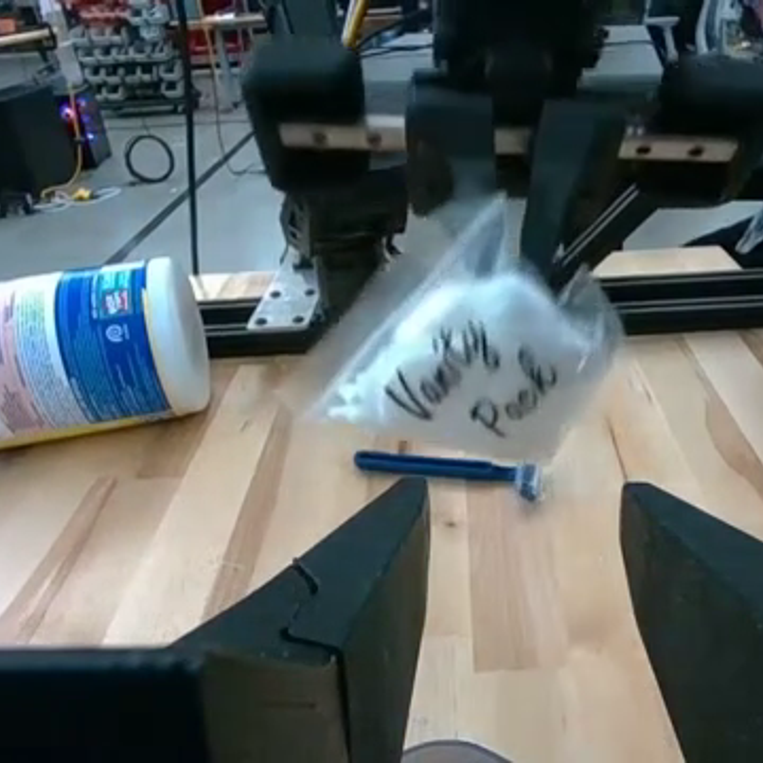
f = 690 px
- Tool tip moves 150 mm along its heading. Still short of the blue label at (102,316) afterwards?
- yep
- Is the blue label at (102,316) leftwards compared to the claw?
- yep
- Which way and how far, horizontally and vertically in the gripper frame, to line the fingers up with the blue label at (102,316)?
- left by 230 mm and down by 46 mm
